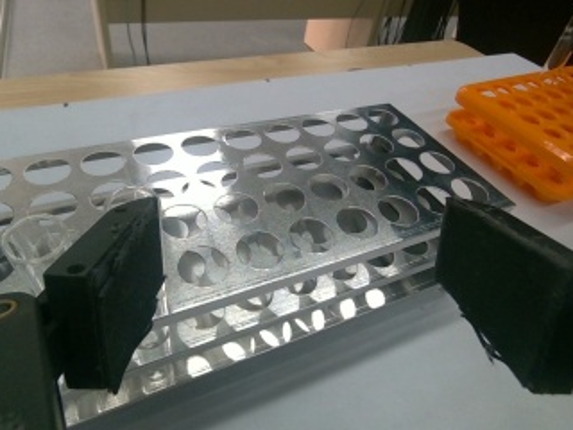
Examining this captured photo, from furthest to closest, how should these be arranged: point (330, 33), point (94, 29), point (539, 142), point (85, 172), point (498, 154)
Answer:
1. point (94, 29)
2. point (330, 33)
3. point (498, 154)
4. point (539, 142)
5. point (85, 172)

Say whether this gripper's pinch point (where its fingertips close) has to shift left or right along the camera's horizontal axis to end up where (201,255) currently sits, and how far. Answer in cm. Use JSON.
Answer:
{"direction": "left", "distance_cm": 3.4}

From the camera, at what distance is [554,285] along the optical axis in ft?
0.230

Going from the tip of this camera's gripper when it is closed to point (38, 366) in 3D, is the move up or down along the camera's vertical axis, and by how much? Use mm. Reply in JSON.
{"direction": "down", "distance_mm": 18}

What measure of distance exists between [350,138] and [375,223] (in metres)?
0.063

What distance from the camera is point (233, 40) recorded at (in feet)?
6.927

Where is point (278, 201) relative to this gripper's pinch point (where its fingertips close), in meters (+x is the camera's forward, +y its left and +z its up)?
(0.060, 0.006, 0.008)

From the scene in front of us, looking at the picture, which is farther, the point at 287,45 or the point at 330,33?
the point at 287,45

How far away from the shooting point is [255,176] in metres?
0.181

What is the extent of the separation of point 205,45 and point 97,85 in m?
1.808

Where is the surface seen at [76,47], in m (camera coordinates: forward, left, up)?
(1.879, 1.063, 0.846)

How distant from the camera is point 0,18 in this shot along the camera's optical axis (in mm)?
2018

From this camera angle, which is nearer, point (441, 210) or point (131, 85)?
point (441, 210)

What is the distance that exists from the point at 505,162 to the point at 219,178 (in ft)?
0.874

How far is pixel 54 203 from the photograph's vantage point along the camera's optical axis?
15.0 centimetres

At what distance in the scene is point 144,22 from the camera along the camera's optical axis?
1.325m

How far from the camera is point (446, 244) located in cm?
10.0

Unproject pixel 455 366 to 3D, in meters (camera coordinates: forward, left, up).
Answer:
(0.213, -0.090, -0.081)

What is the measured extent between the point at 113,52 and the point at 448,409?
1.620 m

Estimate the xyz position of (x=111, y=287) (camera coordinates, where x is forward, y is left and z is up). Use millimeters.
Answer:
(66, 31, -13)

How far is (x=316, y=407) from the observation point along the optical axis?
185 mm

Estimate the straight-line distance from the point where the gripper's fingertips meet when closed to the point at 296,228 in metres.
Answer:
0.052

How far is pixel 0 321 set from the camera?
0.188 ft

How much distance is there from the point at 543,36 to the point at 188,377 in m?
1.321

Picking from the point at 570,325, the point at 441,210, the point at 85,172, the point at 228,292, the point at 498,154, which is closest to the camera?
the point at 570,325

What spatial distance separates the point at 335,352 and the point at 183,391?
8.0 cm
